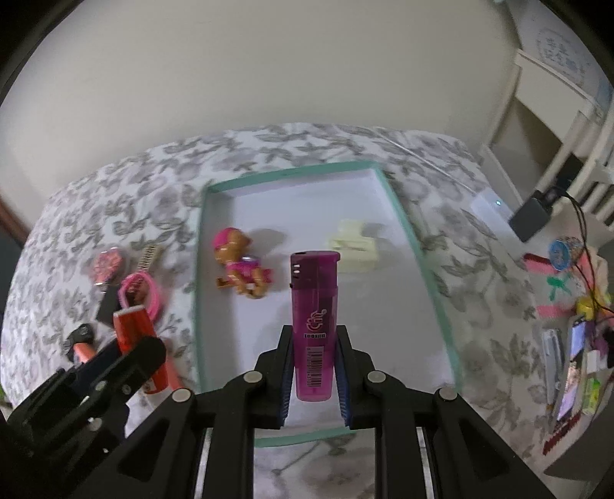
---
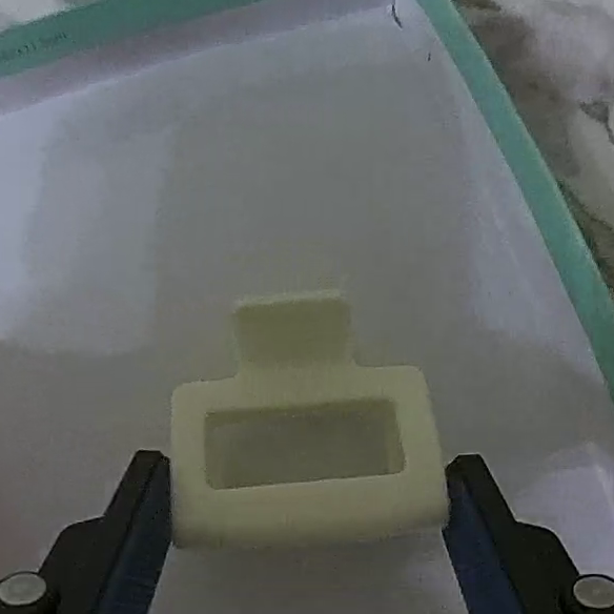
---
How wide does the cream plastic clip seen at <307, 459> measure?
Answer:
approx. 4.8 centimeters
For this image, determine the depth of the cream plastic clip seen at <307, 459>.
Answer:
approx. 11.5 centimeters
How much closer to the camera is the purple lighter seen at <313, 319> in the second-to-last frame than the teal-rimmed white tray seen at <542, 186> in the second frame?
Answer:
4.1 centimeters
